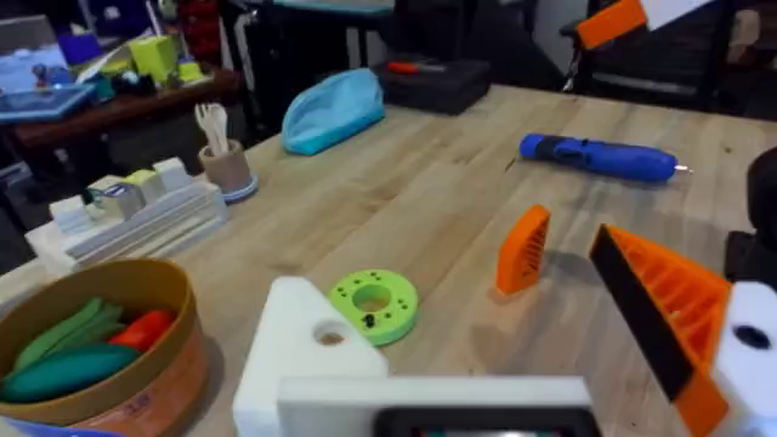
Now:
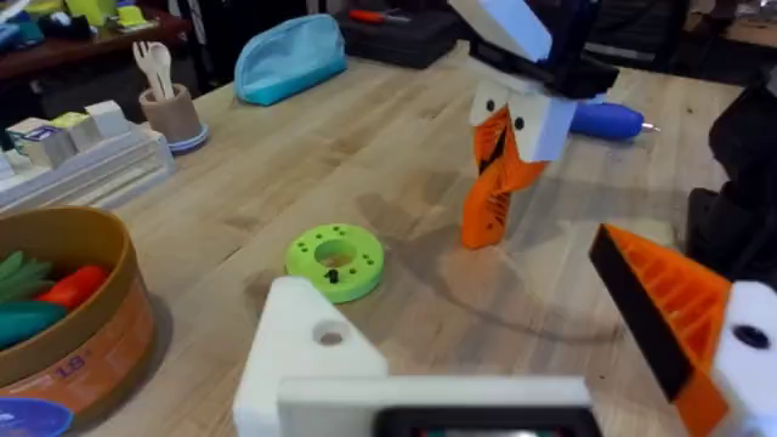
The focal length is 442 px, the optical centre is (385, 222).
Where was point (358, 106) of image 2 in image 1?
[395, 153]
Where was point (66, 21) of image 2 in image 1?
[134, 79]
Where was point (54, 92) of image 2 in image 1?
[119, 140]
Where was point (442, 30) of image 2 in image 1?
[477, 77]
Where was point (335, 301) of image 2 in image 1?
[372, 344]
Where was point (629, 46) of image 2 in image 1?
[670, 79]
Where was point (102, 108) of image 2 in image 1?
[168, 165]
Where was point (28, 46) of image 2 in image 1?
[102, 103]
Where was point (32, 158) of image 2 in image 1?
[108, 211]
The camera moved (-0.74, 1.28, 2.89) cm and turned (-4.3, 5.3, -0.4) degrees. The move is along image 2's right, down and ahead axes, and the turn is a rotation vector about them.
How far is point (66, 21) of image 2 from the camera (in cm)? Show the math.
In image 1: (134, 79)
Lens distortion: small
Without the rotation = (134, 79) rotated by (4.3, -5.3, 0.4) degrees = (69, 29)
Shift in y = 29 - 21 = 8 px, too small to triangulate
Depth by eye: about 123.7 cm
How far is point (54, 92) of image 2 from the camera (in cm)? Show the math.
In image 1: (119, 140)
Lens distortion: small
Without the rotation = (119, 140) rotated by (4.3, -5.3, 0.4) degrees = (55, 96)
Shift in y = 96 - 92 = 4 px, too small to triangulate
Depth by eye: about 239.5 cm
